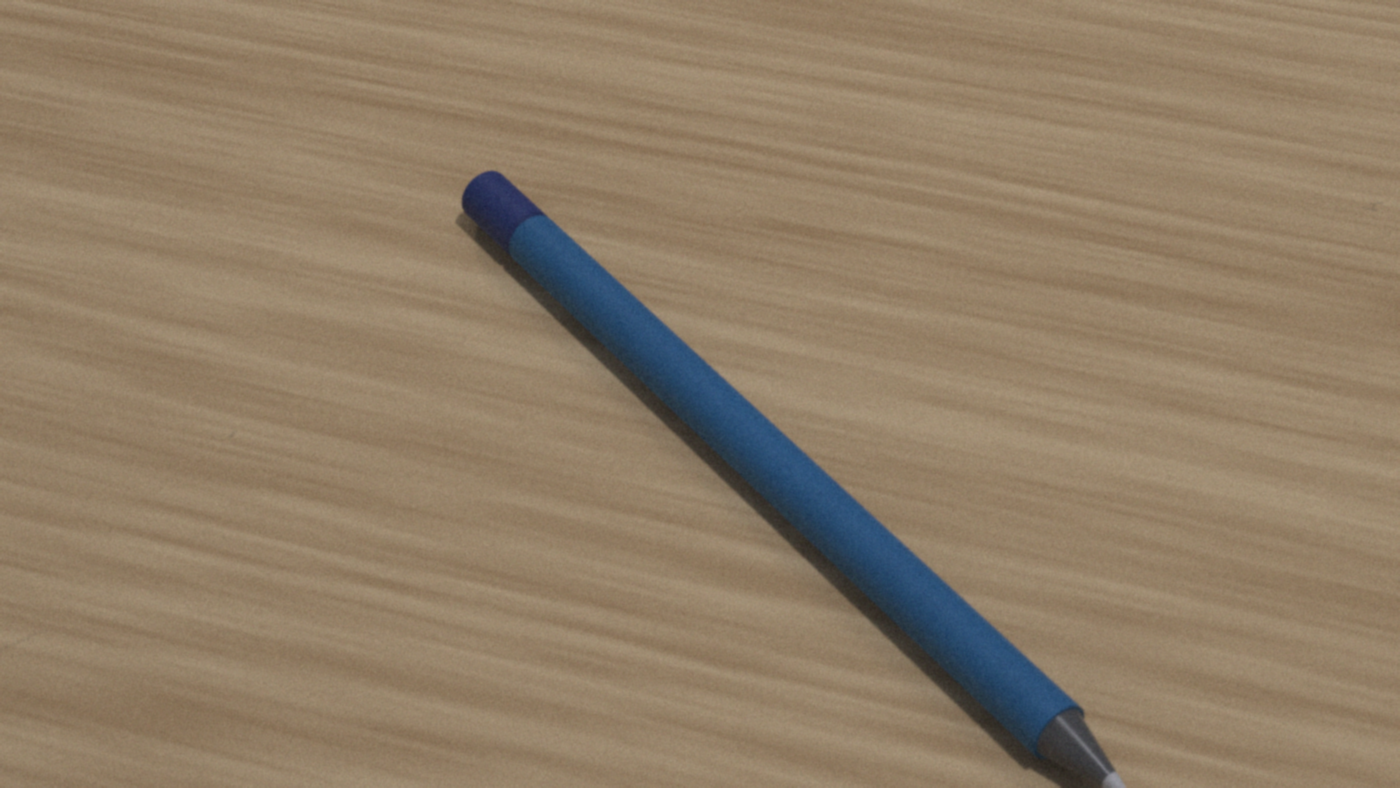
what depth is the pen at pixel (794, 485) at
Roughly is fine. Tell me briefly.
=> Around 333 millimeters.
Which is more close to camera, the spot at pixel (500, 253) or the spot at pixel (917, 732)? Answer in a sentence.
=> The spot at pixel (917, 732) is in front.
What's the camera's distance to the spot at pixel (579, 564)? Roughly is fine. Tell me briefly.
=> Depth: 334 millimeters.
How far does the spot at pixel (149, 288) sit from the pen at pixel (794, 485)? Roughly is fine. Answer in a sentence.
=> I'd say 103 millimeters.
